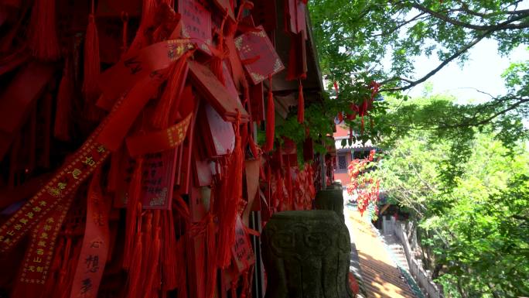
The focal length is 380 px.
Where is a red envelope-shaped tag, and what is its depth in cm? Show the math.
Pixel: (149, 180)
Edge pixels: (114, 205), (177, 158)
Size in pixels = sqrt((177 - 114)^2 + (205 - 158)^2) = 79 px
Physical size: about 12.7 cm
Distance from the camera = focal length * physical size / size in pixels = 380 * 12.7 / 79 = 61.1 cm
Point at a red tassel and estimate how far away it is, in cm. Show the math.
Pixel: (230, 202)
Edge pixels: (223, 267), (238, 121)
Size in pixels = sqrt((238 - 223)^2 + (267 - 121)^2) = 147 px
Physical size: about 26.8 cm
Distance from the camera = focal length * physical size / size in pixels = 380 * 26.8 / 147 = 69.3 cm
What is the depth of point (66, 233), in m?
0.641
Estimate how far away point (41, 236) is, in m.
0.617
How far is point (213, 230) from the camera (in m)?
0.712
